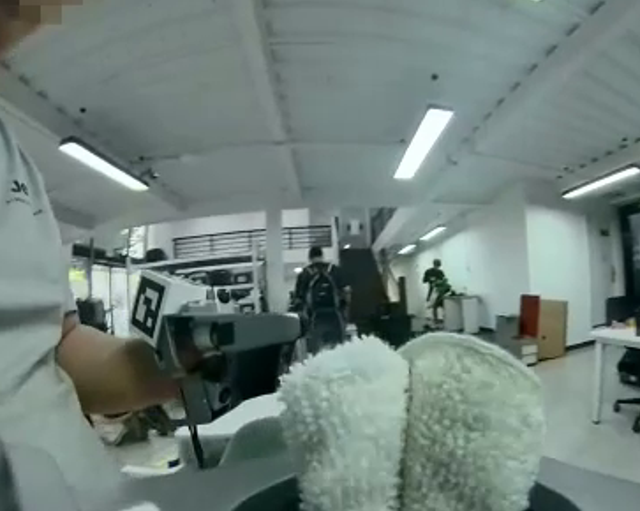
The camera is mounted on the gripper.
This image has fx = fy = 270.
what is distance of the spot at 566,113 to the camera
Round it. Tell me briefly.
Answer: Close to 1.8 m.
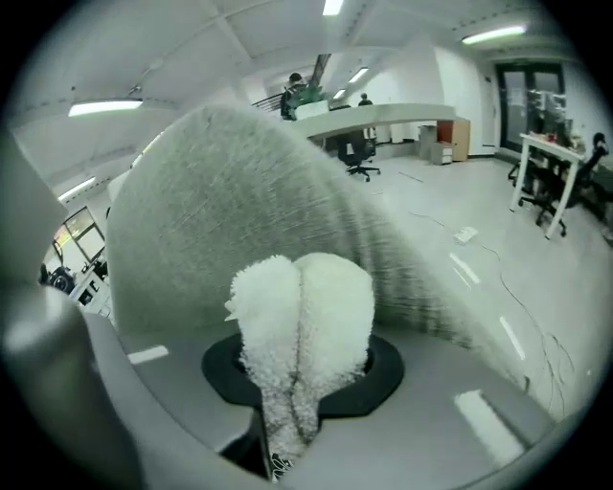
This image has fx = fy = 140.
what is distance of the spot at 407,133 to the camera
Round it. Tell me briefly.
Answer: Close to 2.7 m.
